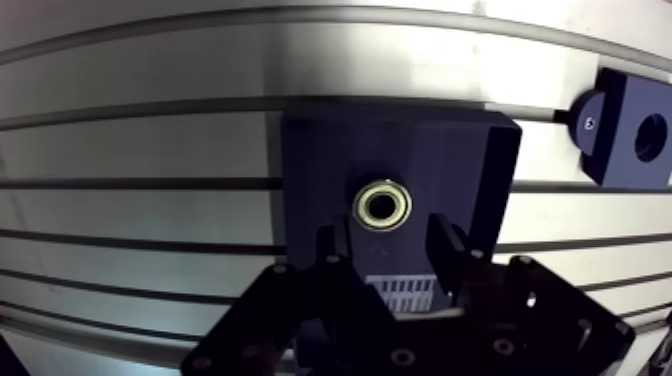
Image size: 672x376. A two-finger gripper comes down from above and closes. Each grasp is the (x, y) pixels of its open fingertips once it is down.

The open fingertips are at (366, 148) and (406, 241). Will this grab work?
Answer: Yes

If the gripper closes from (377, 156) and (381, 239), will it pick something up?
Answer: Yes

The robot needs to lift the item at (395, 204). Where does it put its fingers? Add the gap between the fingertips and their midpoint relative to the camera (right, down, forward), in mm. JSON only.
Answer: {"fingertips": [[335, 213], [426, 188]], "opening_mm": 55, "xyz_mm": [35, 5, 224]}

